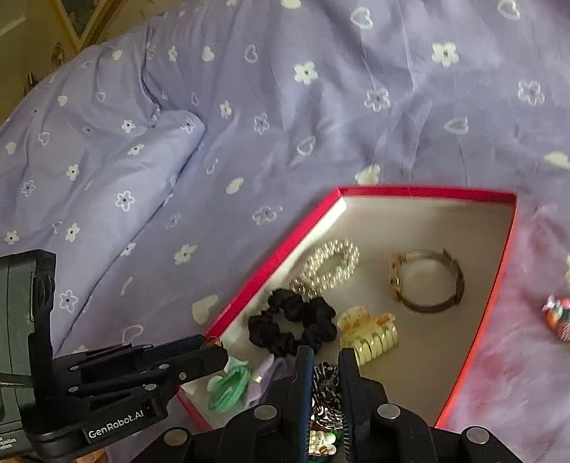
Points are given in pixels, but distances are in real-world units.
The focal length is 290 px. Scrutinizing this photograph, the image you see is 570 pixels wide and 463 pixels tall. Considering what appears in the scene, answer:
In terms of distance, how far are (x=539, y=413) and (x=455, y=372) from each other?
61 mm

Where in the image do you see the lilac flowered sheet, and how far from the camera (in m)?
(412, 95), 0.391 m

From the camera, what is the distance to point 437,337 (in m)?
0.163

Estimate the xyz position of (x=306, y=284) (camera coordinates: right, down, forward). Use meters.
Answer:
(0.019, 0.048, 0.265)

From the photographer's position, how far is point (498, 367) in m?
0.126

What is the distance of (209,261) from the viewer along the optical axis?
38.0cm

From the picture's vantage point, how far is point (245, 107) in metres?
0.585

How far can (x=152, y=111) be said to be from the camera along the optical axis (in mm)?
774

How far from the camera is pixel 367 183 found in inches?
14.24

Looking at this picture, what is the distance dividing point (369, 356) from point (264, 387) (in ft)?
0.275

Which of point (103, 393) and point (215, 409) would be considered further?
point (215, 409)

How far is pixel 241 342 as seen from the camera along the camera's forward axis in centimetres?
25.5

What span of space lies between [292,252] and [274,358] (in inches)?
4.96

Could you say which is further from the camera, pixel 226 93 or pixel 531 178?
pixel 226 93

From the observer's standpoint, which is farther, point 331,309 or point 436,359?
point 331,309

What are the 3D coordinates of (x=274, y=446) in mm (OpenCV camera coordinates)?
(-5, 57, 63)

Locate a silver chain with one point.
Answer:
(326,396)

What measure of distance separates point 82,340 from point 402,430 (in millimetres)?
542

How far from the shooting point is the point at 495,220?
206 millimetres
